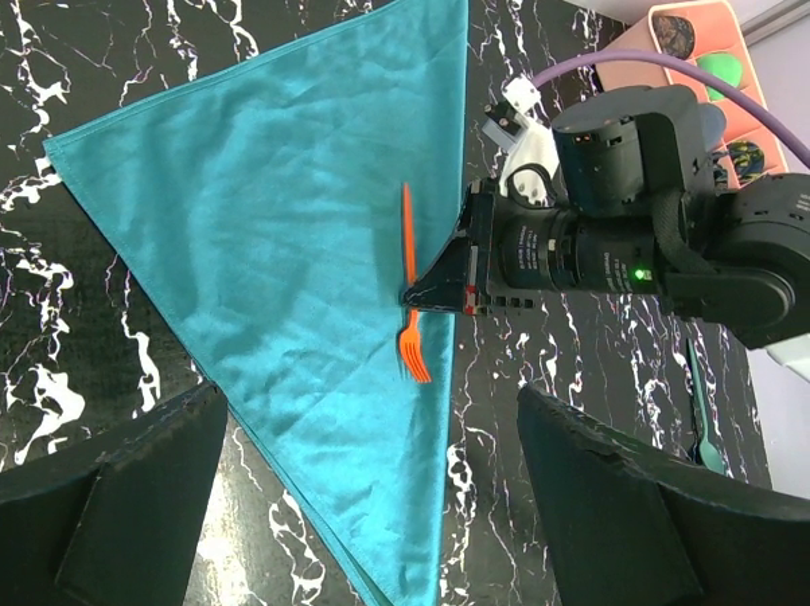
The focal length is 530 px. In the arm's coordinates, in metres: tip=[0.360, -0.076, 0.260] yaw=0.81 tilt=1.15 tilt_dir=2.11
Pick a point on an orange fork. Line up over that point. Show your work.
Orange fork: at (411, 336)
Spot straight below the gripper: (190, 416)
Error right in the image ≈ 0.177 m
Error up in the image ≈ 0.073 m
Image right, in the arm's axes = (cos(yaw), sin(yaw)) = (cos(0.81), sin(0.81)) = (0.689, 0.724)
Image up, in the arm's axes = (-sin(yaw), cos(yaw)) = (-0.724, 0.689)
Move = error right * image right + error up * image up = 0.177 * (0.689, 0.724) + 0.073 * (-0.724, 0.689) = (0.069, 0.178) m
Goal = tip + move = (0.360, -0.076) + (0.069, 0.178) = (0.429, 0.102) m
Distance to move = sqrt(0.069^2 + 0.178^2) = 0.191 m
Already lined up (within 0.02 m)? 0.191 >= 0.02, so no
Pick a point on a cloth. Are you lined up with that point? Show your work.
Cloth: at (242, 187)
Spot straight below the gripper: (190, 416)
Error right in the image ≈ 0.023 m
Error up in the image ≈ 0.173 m
Image right, in the arm's axes = (cos(yaw), sin(yaw)) = (cos(0.81), sin(0.81)) = (0.689, 0.724)
Image up, in the arm's axes = (-sin(yaw), cos(yaw)) = (-0.724, 0.689)
Move = error right * image right + error up * image up = 0.023 * (0.689, 0.724) + 0.173 * (-0.724, 0.689) = (-0.109, 0.136) m
Goal = tip + move = (0.360, -0.076) + (-0.109, 0.136) = (0.251, 0.060) m
Distance to move = sqrt((-0.109)^2 + 0.136^2) = 0.174 m
Lined up (within 0.02 m)? 0.174 >= 0.02, so no
